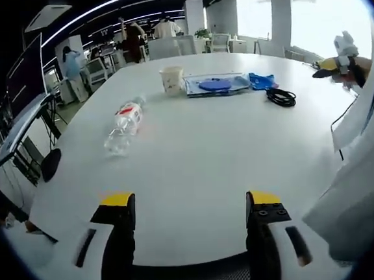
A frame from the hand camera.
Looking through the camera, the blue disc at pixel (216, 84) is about 16.5 inches away.
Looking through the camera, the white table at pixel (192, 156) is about 9.2 inches away.
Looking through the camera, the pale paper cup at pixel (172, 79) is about 14.2 inches away.
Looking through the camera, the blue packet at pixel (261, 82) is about 16.7 inches away.
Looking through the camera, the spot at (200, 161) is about 8.8 inches away.
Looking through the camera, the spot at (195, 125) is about 11.5 inches away.
